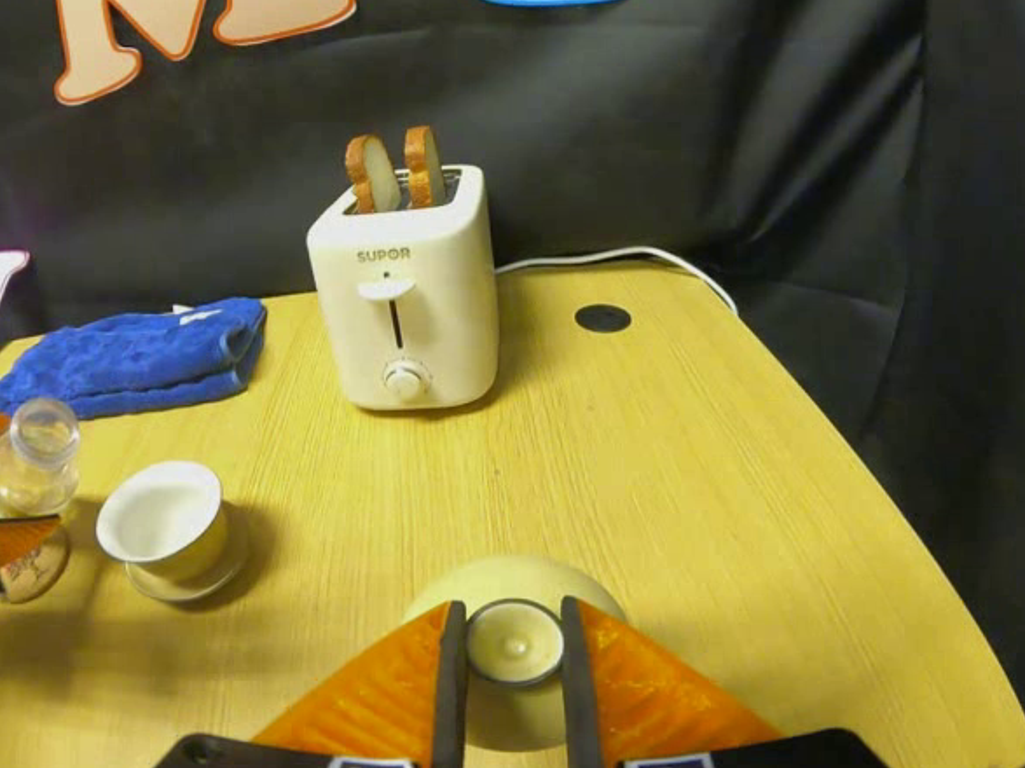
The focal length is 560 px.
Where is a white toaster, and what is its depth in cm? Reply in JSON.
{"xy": [400, 260], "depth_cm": 36.6}
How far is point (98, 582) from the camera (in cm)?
29.3
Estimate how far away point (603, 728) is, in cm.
8.3
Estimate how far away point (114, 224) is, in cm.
59.1
